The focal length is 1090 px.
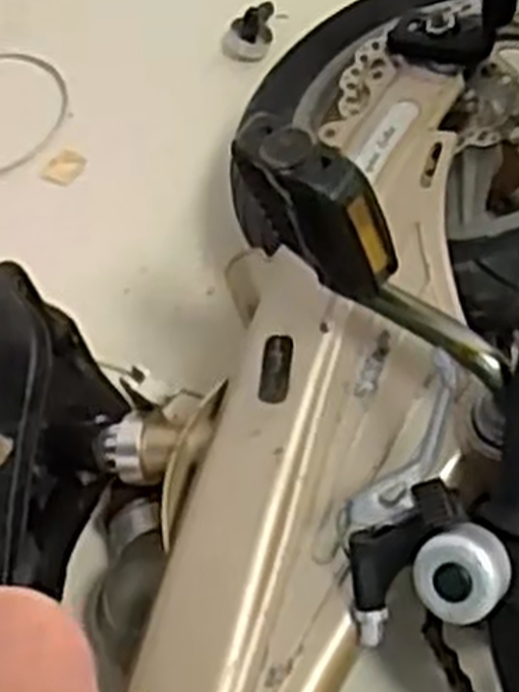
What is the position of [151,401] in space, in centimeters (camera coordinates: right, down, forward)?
(-5.5, 2.7, 57.0)

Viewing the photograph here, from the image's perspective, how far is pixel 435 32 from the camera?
0.592m

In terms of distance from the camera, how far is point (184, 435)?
0.561 metres

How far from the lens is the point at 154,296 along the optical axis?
28.52 inches

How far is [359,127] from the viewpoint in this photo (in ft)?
1.947

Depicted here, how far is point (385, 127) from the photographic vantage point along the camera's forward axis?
581mm

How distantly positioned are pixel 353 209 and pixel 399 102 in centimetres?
18.2

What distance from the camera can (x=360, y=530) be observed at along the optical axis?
46.8 centimetres

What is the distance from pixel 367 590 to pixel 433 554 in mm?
50

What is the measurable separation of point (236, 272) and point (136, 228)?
168 millimetres

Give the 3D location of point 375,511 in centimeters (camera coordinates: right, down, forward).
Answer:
(4.9, 6.8, 46.4)

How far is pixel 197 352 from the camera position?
71.8 cm

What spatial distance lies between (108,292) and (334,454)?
0.268 meters

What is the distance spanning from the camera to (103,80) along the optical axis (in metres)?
0.809

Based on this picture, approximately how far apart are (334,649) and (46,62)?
0.520 meters

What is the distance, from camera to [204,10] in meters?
0.834

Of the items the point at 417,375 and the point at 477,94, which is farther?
the point at 477,94

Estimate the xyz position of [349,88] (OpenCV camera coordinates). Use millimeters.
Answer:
(54, -154, 639)

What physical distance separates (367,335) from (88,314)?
0.260 metres
